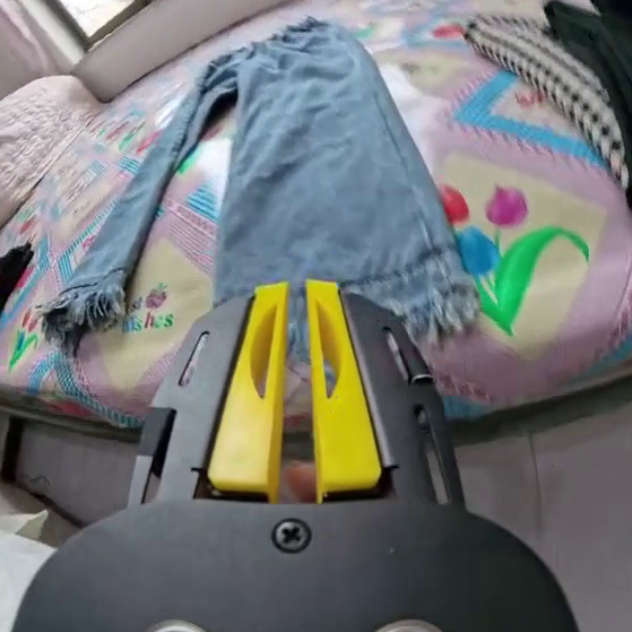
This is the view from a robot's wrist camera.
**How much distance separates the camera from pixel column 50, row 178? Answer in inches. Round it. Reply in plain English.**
Around 41 inches.

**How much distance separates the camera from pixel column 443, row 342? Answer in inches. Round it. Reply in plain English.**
Around 9 inches.

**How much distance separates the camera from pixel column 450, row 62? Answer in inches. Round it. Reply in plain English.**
Around 15 inches.

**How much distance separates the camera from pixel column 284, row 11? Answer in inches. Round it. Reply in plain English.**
Around 39 inches.

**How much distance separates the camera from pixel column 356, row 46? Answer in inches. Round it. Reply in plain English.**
Around 18 inches.

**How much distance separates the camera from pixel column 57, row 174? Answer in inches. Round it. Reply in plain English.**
Around 39 inches.

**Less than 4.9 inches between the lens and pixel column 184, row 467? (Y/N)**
Y

